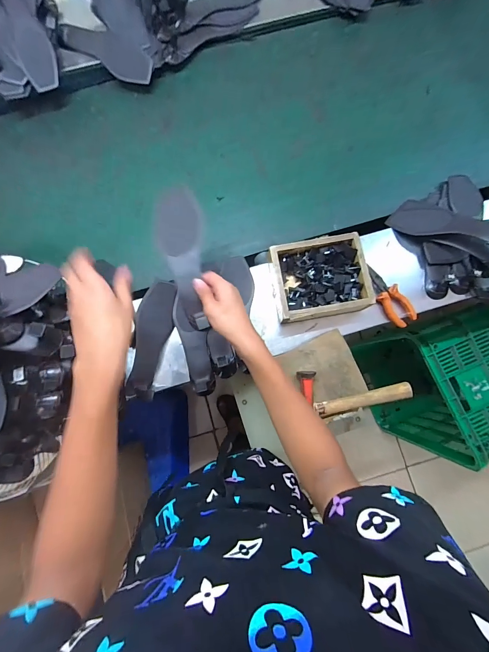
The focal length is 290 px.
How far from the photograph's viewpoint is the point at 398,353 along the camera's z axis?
131.5cm

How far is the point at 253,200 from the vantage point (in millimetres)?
686

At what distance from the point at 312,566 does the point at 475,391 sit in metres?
0.834

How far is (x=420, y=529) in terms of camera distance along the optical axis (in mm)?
267

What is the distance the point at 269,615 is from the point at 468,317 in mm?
1035

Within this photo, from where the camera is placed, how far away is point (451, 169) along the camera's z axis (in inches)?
27.26

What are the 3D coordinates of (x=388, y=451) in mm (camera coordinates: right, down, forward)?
(660, 578, 1345)

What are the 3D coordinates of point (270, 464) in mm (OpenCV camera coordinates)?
(47, 255, 539)

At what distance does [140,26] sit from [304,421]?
36.36 inches

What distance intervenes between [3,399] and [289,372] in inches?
18.12

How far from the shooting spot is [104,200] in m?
0.691

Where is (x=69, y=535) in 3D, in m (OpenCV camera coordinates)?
(-0.178, 0.213, 0.298)

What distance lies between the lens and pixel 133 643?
0.202m

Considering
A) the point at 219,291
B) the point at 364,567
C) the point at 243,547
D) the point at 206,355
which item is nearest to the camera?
the point at 364,567

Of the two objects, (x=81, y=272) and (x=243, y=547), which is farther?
(x=81, y=272)

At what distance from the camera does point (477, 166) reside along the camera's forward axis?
0.697 meters

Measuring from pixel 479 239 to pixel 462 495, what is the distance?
1.590 meters

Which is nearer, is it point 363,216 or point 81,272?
point 81,272

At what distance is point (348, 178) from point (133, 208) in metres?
0.524

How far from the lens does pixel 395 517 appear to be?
280 millimetres

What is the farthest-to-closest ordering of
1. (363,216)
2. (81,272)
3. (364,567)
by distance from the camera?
(363,216) → (81,272) → (364,567)

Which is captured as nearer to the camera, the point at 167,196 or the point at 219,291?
the point at 219,291

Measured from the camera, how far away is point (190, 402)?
5.177 ft
